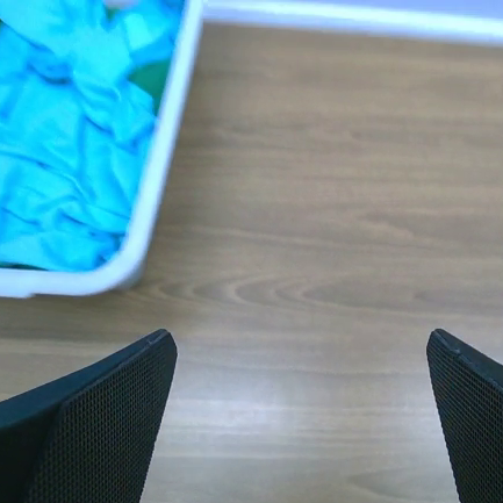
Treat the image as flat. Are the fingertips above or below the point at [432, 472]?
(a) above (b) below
(a) above
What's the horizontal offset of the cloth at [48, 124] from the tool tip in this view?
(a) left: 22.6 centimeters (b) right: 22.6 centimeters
(a) left: 22.6 centimeters
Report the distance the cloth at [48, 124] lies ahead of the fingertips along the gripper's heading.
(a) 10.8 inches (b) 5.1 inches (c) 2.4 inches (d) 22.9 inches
(a) 10.8 inches
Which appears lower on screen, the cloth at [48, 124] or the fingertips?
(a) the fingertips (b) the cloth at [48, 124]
(a) the fingertips
